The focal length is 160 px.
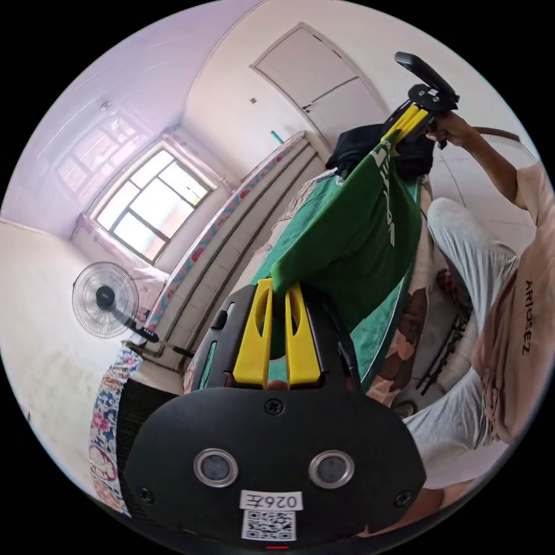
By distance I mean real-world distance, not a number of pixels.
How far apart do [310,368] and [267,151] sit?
11.318 ft

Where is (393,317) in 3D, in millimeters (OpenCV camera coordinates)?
(300, 93, 359)

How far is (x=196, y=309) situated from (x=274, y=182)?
1.650 meters

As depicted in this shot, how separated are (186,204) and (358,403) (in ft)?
12.728

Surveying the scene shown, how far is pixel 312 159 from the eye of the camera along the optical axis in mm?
2102

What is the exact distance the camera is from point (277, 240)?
41.51 inches

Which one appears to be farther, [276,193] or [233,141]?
[233,141]

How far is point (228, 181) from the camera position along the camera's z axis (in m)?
3.150

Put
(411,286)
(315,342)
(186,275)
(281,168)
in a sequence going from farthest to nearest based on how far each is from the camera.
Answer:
(281,168), (186,275), (411,286), (315,342)

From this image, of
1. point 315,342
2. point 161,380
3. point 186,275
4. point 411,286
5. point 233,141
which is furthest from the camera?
point 233,141

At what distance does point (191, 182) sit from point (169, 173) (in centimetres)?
55.8

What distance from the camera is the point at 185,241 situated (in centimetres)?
286.6

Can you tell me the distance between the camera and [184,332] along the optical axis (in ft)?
4.382

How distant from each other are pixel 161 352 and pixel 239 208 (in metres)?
1.611

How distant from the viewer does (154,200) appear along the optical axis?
2475 millimetres

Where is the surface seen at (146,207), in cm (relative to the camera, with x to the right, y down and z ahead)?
(-264.6, -149.4, 239.2)

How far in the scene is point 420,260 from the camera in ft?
1.248

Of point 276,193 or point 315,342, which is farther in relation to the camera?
point 276,193

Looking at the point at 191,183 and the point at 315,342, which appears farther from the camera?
the point at 191,183

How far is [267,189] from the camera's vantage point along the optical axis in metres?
1.693

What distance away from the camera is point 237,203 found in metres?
1.510

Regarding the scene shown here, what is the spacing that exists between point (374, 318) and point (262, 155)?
3402mm

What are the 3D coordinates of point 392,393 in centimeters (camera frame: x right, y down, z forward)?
(26.9, 26.2, 27.3)
